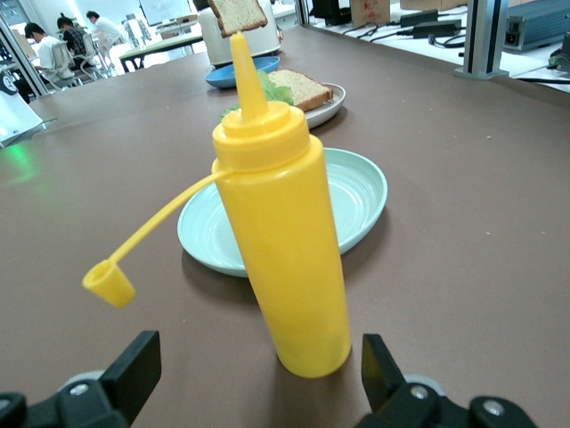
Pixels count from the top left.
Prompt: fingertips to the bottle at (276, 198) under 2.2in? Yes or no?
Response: No

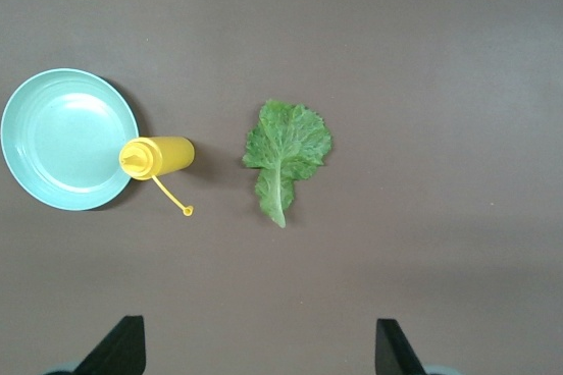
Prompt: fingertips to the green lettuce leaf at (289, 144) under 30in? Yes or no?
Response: Yes

